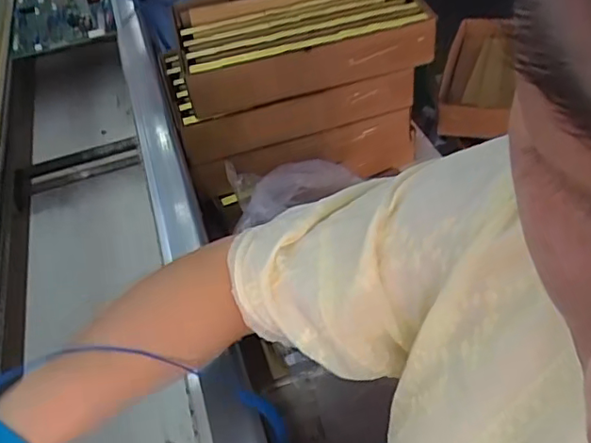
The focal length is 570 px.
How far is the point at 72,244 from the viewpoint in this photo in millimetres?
808

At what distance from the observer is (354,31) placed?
821mm

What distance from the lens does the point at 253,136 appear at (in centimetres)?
84.1

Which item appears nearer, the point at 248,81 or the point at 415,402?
the point at 415,402

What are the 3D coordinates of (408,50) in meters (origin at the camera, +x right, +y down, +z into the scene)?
(0.166, -0.251, 0.830)

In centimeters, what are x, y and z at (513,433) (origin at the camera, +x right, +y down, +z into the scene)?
(10.2, 9.9, 26.3)

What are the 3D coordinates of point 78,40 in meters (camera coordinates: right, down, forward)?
(-0.379, -0.317, 0.993)

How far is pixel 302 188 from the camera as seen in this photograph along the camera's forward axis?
0.772 m

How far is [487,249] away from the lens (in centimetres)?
26.9

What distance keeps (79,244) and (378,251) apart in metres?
0.602

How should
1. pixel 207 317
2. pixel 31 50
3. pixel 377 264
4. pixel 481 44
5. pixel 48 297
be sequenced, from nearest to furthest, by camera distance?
1. pixel 377 264
2. pixel 207 317
3. pixel 48 297
4. pixel 31 50
5. pixel 481 44

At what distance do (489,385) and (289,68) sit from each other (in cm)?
60.4

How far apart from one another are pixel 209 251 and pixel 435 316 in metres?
0.200

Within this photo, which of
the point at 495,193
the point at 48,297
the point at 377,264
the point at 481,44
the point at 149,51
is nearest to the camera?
the point at 495,193

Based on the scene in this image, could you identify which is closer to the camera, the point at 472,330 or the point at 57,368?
the point at 472,330

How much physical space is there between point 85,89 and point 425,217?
3.516 feet

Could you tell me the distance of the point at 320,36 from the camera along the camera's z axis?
32.20 inches

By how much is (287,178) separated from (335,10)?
0.296 metres

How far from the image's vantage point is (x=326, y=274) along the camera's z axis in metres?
0.353

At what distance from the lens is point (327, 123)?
0.865 metres

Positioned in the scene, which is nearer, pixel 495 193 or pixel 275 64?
pixel 495 193

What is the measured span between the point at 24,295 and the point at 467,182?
2.099ft

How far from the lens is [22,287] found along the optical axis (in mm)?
744
